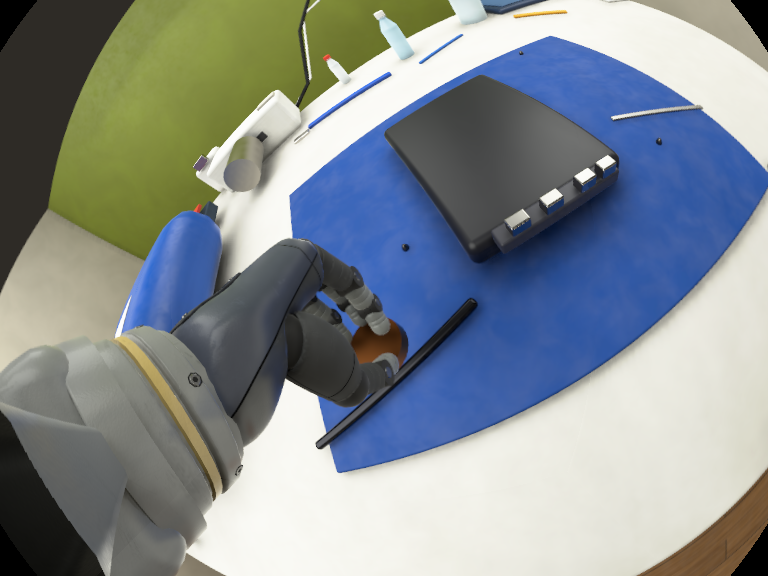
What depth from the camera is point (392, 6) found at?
0.950m

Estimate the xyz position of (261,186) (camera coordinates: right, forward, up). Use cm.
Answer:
(-37.6, 73.6, 31.2)

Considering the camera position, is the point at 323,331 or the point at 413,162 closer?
the point at 323,331

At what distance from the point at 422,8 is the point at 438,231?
1720 millimetres

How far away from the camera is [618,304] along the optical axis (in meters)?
0.188

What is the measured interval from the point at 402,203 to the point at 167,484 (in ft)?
1.264

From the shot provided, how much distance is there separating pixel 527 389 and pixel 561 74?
0.517 meters

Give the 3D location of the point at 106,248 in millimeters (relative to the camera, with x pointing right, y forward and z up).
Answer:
(-2324, 1403, 331)

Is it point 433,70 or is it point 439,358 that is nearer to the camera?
point 439,358

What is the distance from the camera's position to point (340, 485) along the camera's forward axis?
0.276 m

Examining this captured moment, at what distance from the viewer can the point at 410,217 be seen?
1.173 feet

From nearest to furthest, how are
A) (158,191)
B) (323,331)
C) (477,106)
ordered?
1. (323,331)
2. (477,106)
3. (158,191)

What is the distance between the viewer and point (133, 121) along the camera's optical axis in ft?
3.049

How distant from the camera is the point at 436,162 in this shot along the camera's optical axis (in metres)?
0.315

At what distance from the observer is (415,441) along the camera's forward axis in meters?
0.246

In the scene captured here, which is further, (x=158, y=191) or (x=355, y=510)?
(x=158, y=191)

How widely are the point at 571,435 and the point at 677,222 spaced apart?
0.254 m

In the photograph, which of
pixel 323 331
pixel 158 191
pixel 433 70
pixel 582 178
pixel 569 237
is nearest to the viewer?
pixel 323 331

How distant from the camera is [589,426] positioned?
0.174m

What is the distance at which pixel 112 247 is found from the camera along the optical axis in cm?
146.4

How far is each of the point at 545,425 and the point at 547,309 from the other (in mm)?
111

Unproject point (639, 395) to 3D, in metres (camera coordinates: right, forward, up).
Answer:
(0.234, 0.156, -0.098)

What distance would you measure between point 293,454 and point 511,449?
11.60 inches
